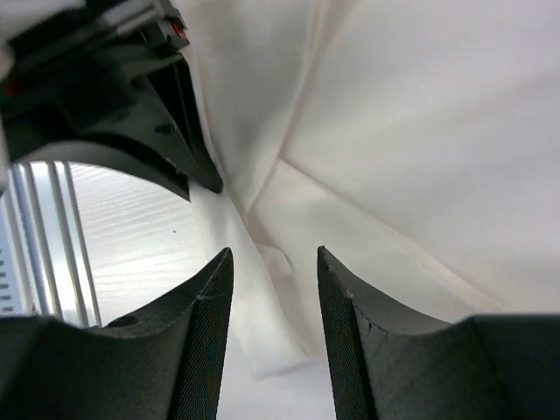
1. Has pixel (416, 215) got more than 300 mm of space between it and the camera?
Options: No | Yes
No
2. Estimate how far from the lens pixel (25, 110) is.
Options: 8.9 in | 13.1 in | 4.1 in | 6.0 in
4.1 in
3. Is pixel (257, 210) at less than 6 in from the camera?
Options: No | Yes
No
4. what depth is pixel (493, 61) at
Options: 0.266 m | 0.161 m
0.161 m
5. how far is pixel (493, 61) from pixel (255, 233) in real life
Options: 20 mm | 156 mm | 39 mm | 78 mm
156 mm
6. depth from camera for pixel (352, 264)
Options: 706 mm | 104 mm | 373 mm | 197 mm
197 mm
